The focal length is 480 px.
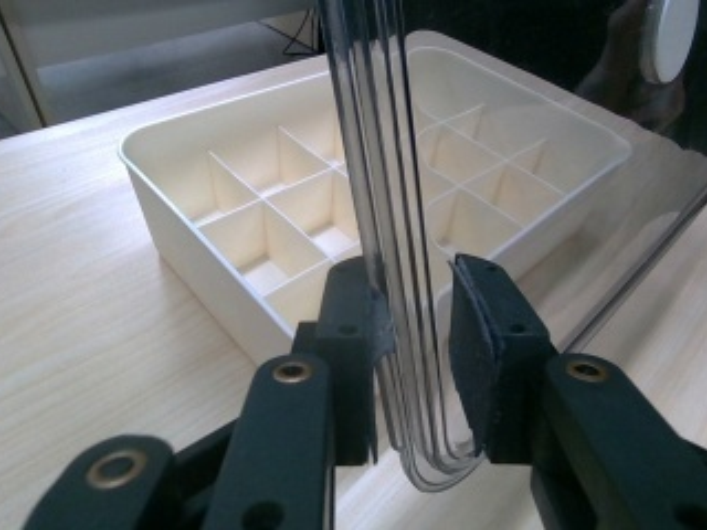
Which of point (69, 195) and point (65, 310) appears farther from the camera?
point (69, 195)

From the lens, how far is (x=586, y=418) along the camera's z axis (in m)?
0.062

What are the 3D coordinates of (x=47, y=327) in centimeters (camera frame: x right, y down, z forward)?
(-17.3, 3.6, 27.4)

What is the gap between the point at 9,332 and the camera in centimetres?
27.0

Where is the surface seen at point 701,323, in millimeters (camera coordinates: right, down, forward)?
(243, 41, 326)

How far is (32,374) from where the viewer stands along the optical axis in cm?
25.4

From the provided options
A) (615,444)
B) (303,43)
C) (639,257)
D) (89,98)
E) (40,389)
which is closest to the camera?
(615,444)

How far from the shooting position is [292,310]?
0.262 m

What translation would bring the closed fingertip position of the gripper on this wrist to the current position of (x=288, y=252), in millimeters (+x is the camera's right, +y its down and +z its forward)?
(-53, -15, 184)

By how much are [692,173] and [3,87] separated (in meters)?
1.598

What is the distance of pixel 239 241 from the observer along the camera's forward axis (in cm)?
29.9

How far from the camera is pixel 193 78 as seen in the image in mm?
1797

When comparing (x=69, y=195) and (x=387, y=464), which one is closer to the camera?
(x=387, y=464)

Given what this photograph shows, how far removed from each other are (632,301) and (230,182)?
291 mm

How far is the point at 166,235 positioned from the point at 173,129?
0.231ft

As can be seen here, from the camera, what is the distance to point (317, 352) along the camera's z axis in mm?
78

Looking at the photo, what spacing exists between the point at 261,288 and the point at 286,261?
2.3 centimetres

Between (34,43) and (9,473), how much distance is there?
4.600 feet

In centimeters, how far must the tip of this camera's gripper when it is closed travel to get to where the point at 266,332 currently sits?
12.2

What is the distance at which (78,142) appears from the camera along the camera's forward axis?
1.293 feet

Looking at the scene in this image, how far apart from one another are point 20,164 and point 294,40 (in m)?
1.968

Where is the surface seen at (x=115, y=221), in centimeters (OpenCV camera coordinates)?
(-16.5, -3.0, 33.7)

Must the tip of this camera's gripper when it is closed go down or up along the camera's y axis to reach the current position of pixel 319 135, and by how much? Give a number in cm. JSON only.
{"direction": "up", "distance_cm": 11.0}

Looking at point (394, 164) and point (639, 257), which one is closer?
point (394, 164)

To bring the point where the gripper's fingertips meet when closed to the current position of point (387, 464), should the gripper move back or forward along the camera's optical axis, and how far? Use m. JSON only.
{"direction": "forward", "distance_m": 0.126}

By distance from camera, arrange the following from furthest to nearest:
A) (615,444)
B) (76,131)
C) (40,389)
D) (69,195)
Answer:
1. (76,131)
2. (69,195)
3. (40,389)
4. (615,444)

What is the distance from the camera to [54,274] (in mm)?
300
